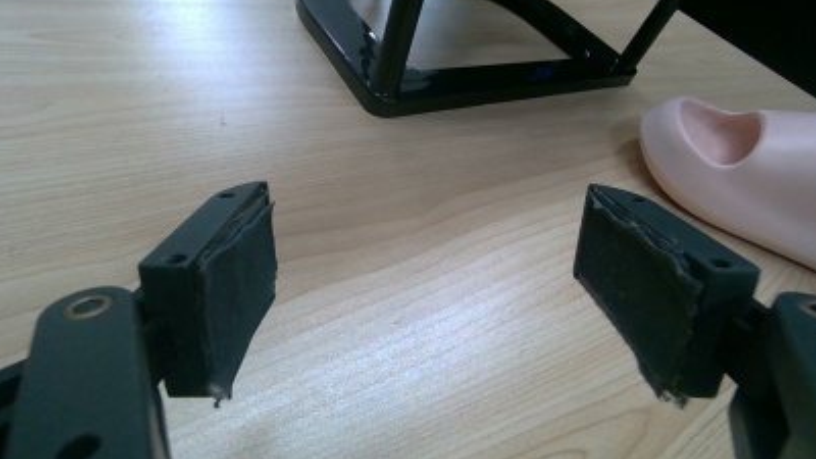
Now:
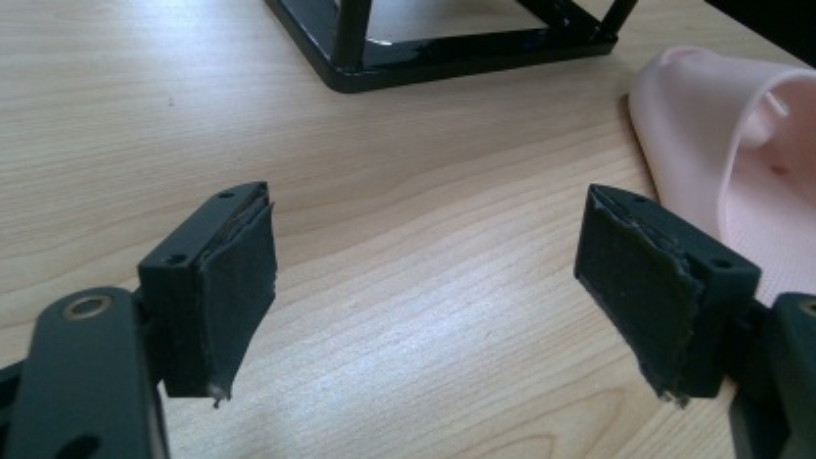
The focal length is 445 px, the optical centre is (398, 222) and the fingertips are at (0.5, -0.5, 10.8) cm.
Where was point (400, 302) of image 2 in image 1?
[440, 319]
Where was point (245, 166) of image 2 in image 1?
[293, 184]
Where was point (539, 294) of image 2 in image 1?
[568, 316]
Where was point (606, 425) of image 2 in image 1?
[634, 443]
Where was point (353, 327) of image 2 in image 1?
[398, 340]
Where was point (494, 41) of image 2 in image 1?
[521, 71]
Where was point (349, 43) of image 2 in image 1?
[390, 68]
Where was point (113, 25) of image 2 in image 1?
[167, 46]
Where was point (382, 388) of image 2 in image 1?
[416, 399]
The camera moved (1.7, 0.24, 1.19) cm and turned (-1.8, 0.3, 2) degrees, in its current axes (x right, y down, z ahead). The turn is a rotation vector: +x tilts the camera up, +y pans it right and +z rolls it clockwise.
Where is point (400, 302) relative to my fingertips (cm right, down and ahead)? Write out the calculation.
In image 1: (440, 319)
Lens distortion: small
Corrected for the turn = (440, 319) rotated by (1.8, -0.3, -2) degrees = (440, 303)
Disparity in x = 440 - 400 = 40 px
Pixels from centre = 440 - 398 = 42 px
Depth = (focal length × move right - pixels from centre × move ahead) / disparity = (445 × 1.7 - 42 × 1.19) / 40 = (756.5 - 49.98) / 40 = 706.52 / 40 = 17.7 cm
Right of the camera = (x - centre x) × depth / focal length = (400 - 398) × 17.7 / 445 = 0.1 cm
Down from the camera = (y - centre y) × depth / focal length = (302 - 222) × 17.7 / 445 = 3.2 cm
From the fingertips = (right, down, depth) - fingertips = (0.1, 3.2, 17.7) - (0.5, -0.5, 10.8) = (-0.4, 3.7, 6.9) cm
Would the fingertips close on that exact spot? no
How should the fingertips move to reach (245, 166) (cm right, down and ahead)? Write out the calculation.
In image 1: (293, 184)
Lens distortion: small
Corrected for the turn = (293, 184) rotated by (1.8, -0.3, -2) degrees = (289, 174)
Disparity in x = 289 - 245 = 44 px
Pixels from centre = 289 - 398 = -109 px
Depth = (focal length × move right - pixels from centre × move ahead) / disparity = (445 × 1.7 - (-109) × 1.19) / 44 = (756.5 - (-129.71)) / 44 = 886.21 / 44 = 20.1 cm
Right of the camera = (x - centre x) × depth / focal length = (245 - 398) × 20.1 / 445 = -6.9 cm
Down from the camera = (y - centre y) × depth / focal length = (166 - 222) × 20.1 / 445 = -2.5 cm
From the fingertips = (right, down, depth) - fingertips = (-6.9, -2.5, 20.1) - (0.5, -0.5, 10.8) = (-7.4, -2.0, 9.3) cm
Would the fingertips close on that exact spot? no
